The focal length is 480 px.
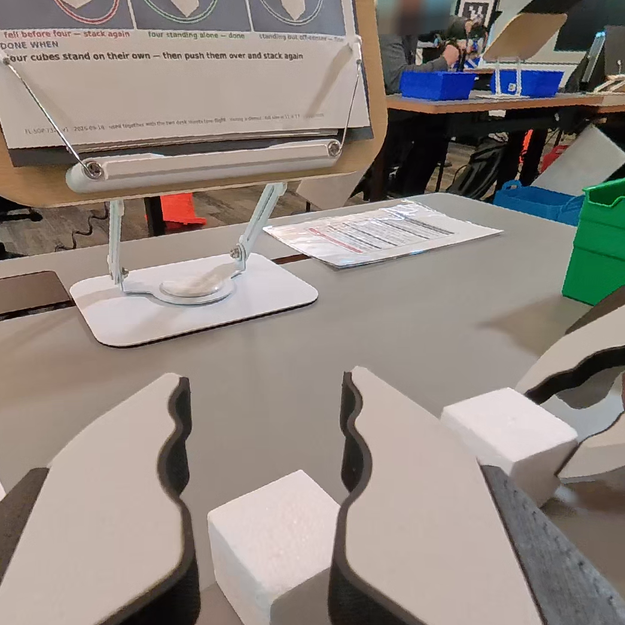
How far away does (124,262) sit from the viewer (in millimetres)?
585

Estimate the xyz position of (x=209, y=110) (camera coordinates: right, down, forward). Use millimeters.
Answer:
(-78, -140, 382)

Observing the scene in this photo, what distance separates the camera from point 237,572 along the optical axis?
0.172m

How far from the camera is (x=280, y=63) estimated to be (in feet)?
1.361

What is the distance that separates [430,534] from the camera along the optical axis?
0.074m

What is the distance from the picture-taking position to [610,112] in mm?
3236

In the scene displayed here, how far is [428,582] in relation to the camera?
0.065 m

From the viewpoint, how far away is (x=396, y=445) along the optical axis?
0.095 m

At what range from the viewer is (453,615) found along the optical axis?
6.0 cm

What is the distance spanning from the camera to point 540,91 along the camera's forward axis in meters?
2.896

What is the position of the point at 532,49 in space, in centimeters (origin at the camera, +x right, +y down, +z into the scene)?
(104.3, -121.3, 276.1)
